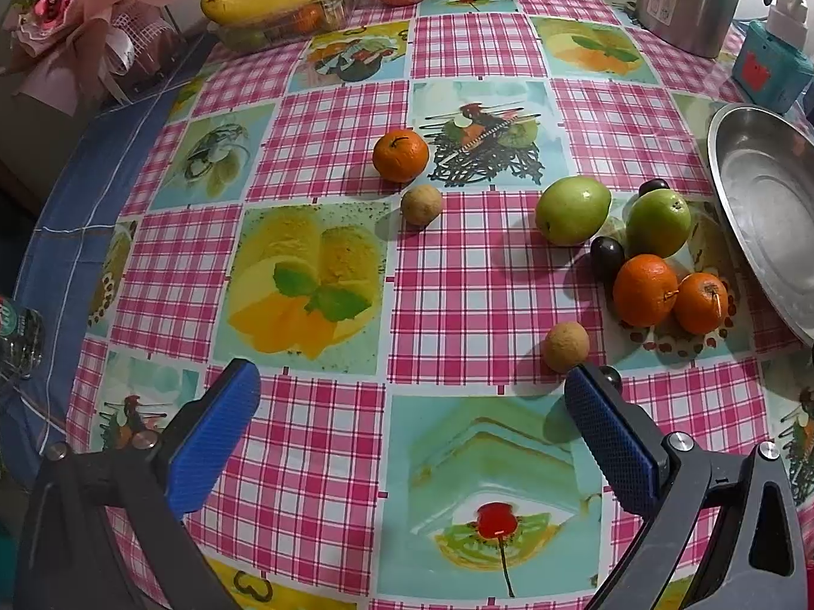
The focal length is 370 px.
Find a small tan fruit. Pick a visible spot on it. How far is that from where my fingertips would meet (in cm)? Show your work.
Where the fingertips would meet: pixel (409, 350), depth ≈ 13.1 cm
Small tan fruit: pixel (421, 204), depth ≈ 21.6 cm
Forward = object depth − fingertip depth = 21.6 − 13.1 = 8.5 cm
Right of the fingertips ≈ 0.7 cm
Down from the fingertips ≈ -6.5 cm
Total distance = √(forward² + right² + down²) = √(8.5² + 0.7² + (-6.5)²) = 10.7 cm
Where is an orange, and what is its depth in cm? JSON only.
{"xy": [647, 285], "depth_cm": 16.0}
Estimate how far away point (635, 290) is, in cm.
16.3
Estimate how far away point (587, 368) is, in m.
0.098
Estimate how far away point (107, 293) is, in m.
0.250
